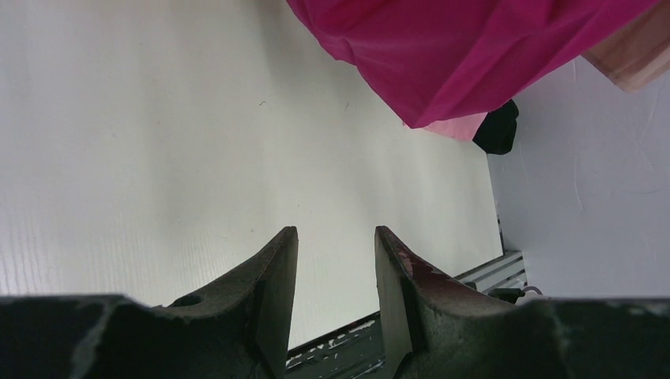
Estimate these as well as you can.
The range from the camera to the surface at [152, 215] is 14 in.
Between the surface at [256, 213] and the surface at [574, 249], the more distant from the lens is the surface at [574, 249].
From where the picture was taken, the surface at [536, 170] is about 29 in away.
